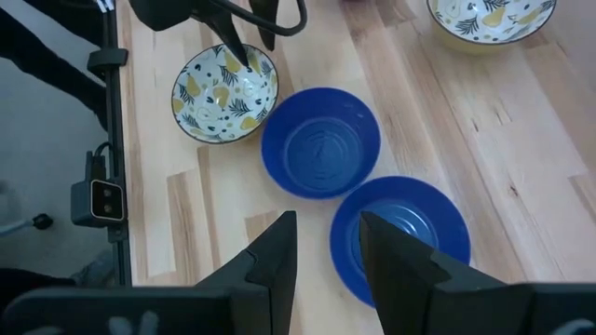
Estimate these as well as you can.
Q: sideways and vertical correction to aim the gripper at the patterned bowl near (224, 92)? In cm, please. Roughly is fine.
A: Shift 10 cm to the left and 1 cm up.
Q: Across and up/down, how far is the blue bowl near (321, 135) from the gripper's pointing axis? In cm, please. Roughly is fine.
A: To line the gripper up with the blue bowl near (321, 135) in its own frame, it should move 1 cm to the right and 3 cm down.
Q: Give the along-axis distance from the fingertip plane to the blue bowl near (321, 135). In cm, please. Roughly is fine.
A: Still 24 cm.
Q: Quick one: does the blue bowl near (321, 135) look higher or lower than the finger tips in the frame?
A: The blue bowl near (321, 135) is higher in the frame.
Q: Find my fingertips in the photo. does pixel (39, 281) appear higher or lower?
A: In the photo, pixel (39, 281) appears lower than the fingertips.
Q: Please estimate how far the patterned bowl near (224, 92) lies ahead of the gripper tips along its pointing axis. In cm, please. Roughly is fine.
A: 28 cm along the approach axis.
